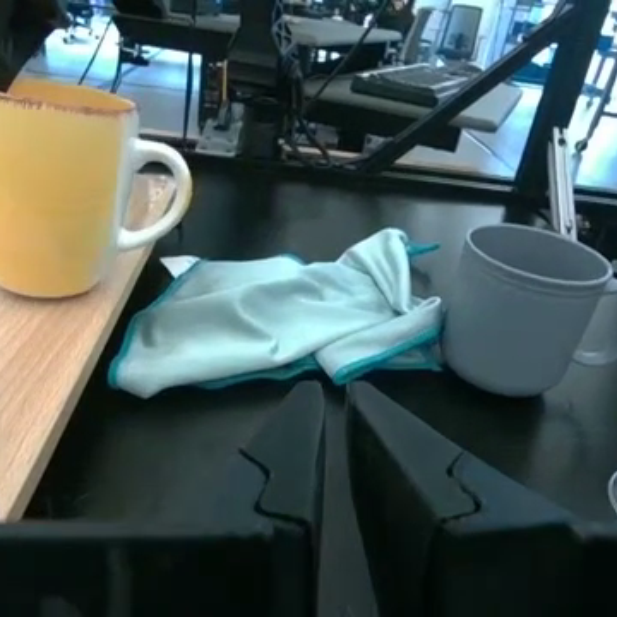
Relative to the claw's center line in the wrist camera, how far up or down is the orange mug at <53, 153>?
(A) up by 4 centimeters
(B) down by 4 centimeters
-> (A) up by 4 centimeters
Teleop here — fingers closer to the handle at <595, 359> or the light blue cloth at <275, 317>?
(A) the handle
(B) the light blue cloth
-> (B) the light blue cloth
How much does the wrist need to advance for the fingertips to be even with the orange mug at <53, 153>?
(A) 16 centimeters
(B) 35 centimeters
(C) 8 centimeters
-> (A) 16 centimeters
Camera view: the orange mug at <53, 153> left or right of the gripper?
(A) left
(B) right
-> (A) left
